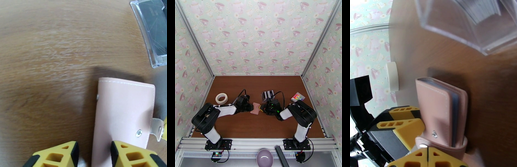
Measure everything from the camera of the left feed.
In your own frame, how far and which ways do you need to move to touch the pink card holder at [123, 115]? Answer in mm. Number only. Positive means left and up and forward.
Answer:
(-20, 20, 14)
